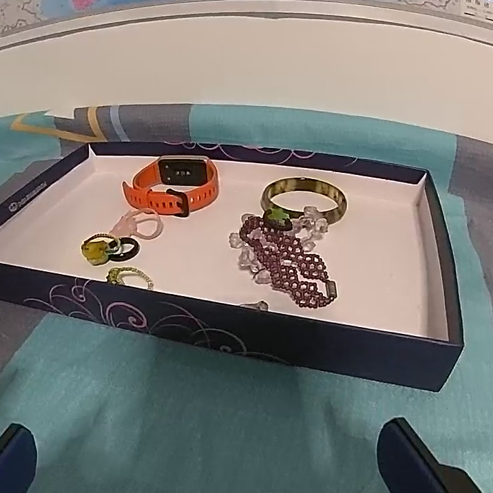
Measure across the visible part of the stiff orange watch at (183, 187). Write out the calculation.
Physical size ≈ 7.2 cm
Opposite edges: (122, 187), (218, 187)
Apparent size = 218 − 122 = 96 px
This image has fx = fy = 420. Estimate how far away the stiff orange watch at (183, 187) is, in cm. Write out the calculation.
Depth = focal length × physical size / apparent size = 420 × 7.2 / 96 = 31.5 cm
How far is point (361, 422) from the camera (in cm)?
16.5
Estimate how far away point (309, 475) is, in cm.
15.0
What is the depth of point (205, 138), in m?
0.391
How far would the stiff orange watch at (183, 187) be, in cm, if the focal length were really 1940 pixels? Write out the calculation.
Depth = focal length × physical size / apparent size = 1940 × 7.2 / 96 = 145.5 cm
